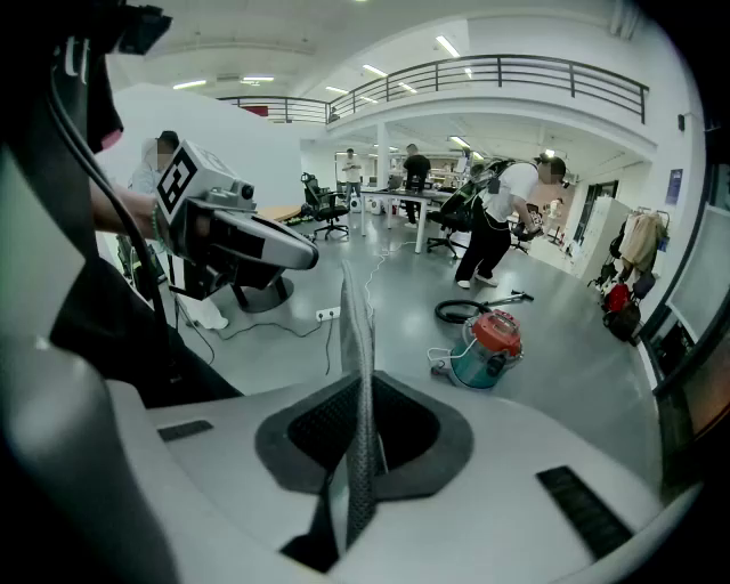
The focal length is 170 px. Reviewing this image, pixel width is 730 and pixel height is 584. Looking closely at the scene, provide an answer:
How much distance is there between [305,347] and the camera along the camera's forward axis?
3.607 feet

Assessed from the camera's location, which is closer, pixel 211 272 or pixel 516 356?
pixel 211 272

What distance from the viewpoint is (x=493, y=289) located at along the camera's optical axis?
1.648 meters

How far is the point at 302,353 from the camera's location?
3.485 feet

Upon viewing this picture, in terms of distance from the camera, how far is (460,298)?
1.529 metres

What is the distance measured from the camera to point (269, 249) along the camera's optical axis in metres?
0.146

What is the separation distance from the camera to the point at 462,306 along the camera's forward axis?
1419 mm

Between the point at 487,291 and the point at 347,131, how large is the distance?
558.6 centimetres

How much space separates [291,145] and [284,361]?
428.8 centimetres

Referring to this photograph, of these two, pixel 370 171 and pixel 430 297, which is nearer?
pixel 430 297

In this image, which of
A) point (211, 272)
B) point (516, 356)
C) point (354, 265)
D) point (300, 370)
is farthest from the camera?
point (354, 265)

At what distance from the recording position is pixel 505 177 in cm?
103.6

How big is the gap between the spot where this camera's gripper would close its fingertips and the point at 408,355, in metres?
1.061

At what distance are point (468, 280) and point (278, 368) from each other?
6.223 feet

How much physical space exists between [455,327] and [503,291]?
3.119 ft

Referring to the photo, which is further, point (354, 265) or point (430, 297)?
point (354, 265)

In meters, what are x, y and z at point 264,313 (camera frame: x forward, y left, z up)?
(1.364, 0.890, -0.225)

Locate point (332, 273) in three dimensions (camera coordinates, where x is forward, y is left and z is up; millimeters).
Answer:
(1906, 381, 158)

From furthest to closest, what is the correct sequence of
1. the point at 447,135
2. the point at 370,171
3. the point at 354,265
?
1. the point at 370,171
2. the point at 447,135
3. the point at 354,265

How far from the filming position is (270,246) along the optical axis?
14.6 cm

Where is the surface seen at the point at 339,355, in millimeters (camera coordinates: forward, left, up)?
(1058, 174, -438)

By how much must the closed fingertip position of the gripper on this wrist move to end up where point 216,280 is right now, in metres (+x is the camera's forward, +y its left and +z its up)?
(0.048, 0.158, 0.061)

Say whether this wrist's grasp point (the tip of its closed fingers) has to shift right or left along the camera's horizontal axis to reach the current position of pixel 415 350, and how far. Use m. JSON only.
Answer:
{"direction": "right", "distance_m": 0.333}

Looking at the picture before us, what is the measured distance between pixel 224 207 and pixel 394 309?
1355 mm

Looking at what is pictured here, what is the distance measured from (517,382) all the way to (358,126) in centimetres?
598.9

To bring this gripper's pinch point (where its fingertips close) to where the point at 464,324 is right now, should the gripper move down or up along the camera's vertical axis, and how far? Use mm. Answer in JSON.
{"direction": "down", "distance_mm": 143}

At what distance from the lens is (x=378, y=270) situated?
6.383 feet
